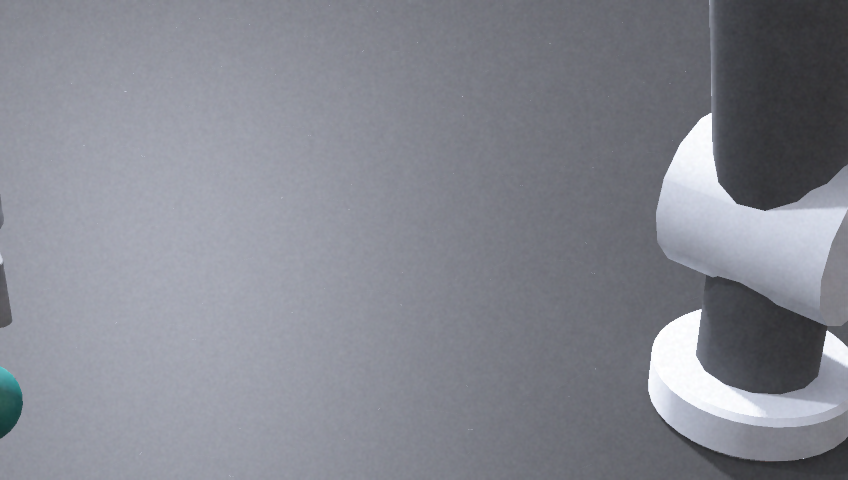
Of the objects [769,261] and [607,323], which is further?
[607,323]

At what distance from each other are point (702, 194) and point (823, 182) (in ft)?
0.240

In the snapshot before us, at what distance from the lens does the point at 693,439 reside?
828 mm

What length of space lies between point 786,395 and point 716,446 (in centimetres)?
5.6

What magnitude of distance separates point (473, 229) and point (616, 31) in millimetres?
506

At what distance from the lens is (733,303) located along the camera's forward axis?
80.2 centimetres

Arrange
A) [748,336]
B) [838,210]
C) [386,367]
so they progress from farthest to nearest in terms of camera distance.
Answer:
[386,367] → [748,336] → [838,210]

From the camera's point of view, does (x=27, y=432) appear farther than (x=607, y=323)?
No

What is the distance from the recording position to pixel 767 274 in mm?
763

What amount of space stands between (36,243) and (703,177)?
1.854 feet

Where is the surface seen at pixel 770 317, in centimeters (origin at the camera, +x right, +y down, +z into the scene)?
(21.5, 4.8, 79.3)

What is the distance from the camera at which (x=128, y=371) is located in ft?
2.952

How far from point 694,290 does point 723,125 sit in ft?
0.916

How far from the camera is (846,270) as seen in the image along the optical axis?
759 millimetres

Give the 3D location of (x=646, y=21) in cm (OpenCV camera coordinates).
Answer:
(26.5, -26.0, 151.8)

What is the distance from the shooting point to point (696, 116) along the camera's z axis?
1.281 meters

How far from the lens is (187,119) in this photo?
127.0cm

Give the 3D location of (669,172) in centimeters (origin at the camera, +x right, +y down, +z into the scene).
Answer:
(15.3, -4.2, 79.3)

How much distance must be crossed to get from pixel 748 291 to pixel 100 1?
1038mm

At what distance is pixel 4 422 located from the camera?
65.2 cm

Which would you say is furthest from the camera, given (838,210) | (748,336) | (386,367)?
(386,367)

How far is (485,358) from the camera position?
3.002 feet

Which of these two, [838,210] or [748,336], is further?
[748,336]
